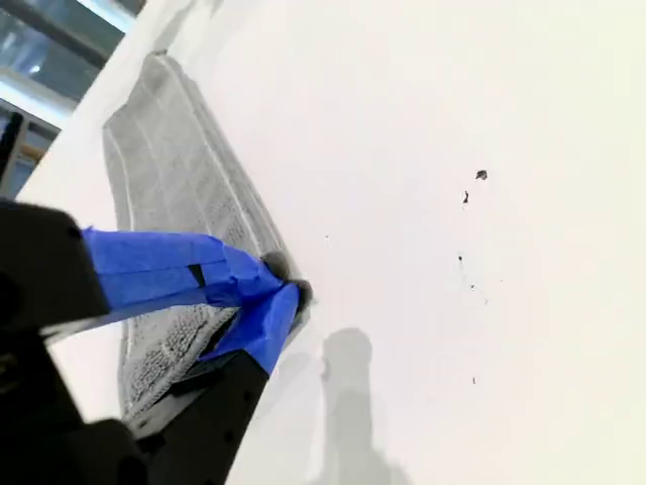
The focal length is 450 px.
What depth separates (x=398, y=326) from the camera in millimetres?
146

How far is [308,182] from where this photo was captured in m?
0.213

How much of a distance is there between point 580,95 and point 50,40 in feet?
8.497

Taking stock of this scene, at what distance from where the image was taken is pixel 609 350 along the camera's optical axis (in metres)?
0.103

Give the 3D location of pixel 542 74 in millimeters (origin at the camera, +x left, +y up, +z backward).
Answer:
(-68, 52, -144)

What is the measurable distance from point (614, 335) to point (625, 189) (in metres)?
0.037

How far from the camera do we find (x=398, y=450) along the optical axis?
0.426 ft

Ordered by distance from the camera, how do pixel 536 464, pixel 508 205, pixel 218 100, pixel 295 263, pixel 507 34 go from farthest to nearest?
pixel 218 100, pixel 295 263, pixel 507 34, pixel 508 205, pixel 536 464

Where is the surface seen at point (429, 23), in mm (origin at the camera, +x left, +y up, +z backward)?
(-43, 92, -194)

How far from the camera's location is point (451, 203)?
0.149 m

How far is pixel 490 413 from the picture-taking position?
116 mm

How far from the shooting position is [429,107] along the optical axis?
0.174m

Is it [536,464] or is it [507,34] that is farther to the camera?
[507,34]

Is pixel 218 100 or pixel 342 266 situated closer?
pixel 342 266

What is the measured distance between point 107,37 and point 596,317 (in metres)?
2.607

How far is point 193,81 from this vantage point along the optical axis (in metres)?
0.388

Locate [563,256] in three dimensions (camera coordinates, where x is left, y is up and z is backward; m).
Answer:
(-0.061, -0.004, -0.118)

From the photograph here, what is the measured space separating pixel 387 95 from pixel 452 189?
0.065 metres

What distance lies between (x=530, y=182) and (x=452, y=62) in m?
0.067

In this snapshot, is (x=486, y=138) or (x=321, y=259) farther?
(x=321, y=259)

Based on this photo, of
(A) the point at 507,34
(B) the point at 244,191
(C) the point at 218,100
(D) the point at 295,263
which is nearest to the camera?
(A) the point at 507,34

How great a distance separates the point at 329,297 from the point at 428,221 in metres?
0.048

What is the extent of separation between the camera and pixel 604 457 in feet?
0.316
